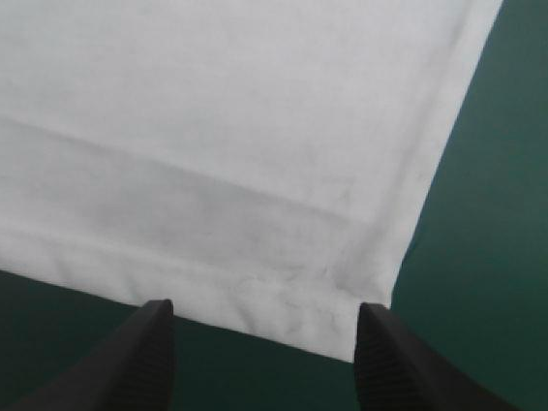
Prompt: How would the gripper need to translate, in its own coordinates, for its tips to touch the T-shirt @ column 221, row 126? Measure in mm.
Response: 14 mm to the left / 43 mm up / 57 mm forward

